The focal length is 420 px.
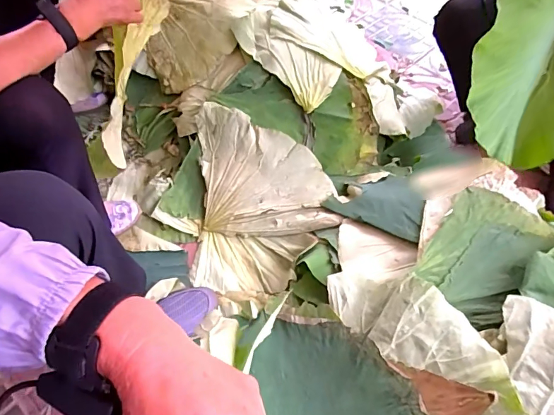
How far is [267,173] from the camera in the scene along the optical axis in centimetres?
99.6

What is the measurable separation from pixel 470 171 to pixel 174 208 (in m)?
0.646

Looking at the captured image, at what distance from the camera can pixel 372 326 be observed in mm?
754

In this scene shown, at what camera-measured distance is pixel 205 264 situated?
92.0 centimetres

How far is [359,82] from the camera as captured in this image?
1062mm

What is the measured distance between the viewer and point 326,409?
0.719 meters

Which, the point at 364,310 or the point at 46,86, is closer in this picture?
the point at 46,86

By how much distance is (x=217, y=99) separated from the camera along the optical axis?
1.006 metres

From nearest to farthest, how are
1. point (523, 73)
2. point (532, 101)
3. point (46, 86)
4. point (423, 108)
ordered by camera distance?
point (46, 86)
point (523, 73)
point (532, 101)
point (423, 108)

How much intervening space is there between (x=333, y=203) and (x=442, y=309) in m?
0.330

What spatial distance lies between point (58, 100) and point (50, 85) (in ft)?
0.124

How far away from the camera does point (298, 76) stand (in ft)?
3.322

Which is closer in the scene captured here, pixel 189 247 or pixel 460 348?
pixel 460 348

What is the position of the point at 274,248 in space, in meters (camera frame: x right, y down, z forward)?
(-0.007, 0.091, 0.942)

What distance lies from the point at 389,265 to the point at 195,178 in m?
0.489

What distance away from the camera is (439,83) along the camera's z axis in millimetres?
1508

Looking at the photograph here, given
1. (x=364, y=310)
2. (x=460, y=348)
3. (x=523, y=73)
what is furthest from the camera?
(x=523, y=73)

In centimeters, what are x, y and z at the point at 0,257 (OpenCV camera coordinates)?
(-18.5, 3.3, 26.7)

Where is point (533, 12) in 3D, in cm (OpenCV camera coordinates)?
(48.9, -37.4, 83.6)

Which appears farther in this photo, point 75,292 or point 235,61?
point 235,61

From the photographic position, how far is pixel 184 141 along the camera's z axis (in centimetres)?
104.4

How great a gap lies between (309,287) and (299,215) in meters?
0.181

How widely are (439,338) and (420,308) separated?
0.056 m
